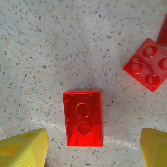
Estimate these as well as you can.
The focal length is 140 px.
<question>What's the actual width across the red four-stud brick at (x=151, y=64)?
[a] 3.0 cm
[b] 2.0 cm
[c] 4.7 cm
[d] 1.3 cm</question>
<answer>a</answer>
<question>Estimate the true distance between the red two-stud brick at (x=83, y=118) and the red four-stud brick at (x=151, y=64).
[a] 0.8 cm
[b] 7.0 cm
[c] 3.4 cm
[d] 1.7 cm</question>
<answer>b</answer>
